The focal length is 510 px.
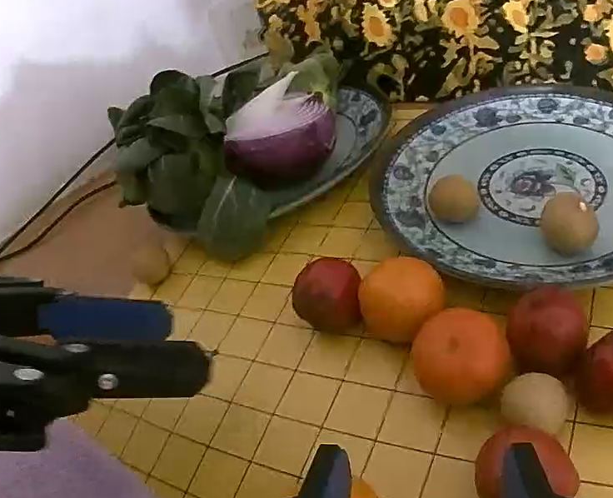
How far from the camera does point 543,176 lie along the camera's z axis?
0.809ft

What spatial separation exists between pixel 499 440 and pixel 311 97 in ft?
0.76

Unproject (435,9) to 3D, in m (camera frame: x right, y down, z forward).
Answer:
(0.077, -0.164, 0.312)

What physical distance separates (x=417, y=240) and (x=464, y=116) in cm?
11.4

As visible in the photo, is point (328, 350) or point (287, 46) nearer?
point (328, 350)

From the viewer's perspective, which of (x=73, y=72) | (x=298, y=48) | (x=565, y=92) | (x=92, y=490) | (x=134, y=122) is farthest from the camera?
(x=73, y=72)

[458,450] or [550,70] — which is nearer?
[458,450]

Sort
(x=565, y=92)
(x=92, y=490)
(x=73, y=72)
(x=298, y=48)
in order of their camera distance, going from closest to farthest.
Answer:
(x=92, y=490) < (x=565, y=92) < (x=298, y=48) < (x=73, y=72)

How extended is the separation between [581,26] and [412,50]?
119 mm

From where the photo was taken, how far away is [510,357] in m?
0.16

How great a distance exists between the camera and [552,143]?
10.43 inches

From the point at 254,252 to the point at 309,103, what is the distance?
93 millimetres

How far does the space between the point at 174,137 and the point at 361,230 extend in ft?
0.39

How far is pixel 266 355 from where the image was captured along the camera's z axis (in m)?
0.23

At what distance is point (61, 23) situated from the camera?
40.1 centimetres

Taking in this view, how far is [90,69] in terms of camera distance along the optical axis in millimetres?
435

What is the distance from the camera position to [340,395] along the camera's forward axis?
200 mm

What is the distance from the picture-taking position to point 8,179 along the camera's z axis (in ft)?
1.51

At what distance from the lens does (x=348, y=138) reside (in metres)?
0.34

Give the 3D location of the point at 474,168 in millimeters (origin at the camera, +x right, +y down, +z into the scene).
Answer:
(90, -46, 269)

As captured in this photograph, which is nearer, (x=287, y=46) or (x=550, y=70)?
(x=550, y=70)

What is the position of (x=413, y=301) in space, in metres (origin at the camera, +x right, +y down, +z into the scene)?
(0.040, 0.020, 0.188)

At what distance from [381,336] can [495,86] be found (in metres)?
0.22
